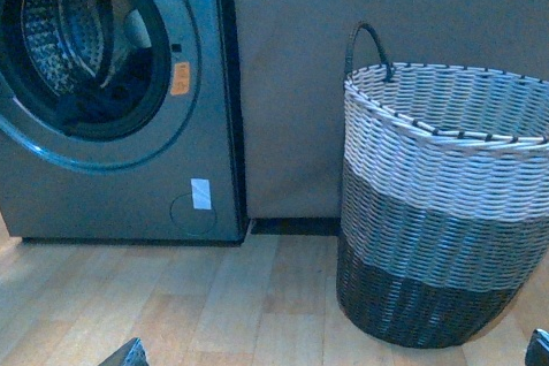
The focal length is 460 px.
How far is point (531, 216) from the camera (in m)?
0.674
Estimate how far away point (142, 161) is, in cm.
101.5
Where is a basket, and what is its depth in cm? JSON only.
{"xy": [469, 161], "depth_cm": 63.6}
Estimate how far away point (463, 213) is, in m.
0.676
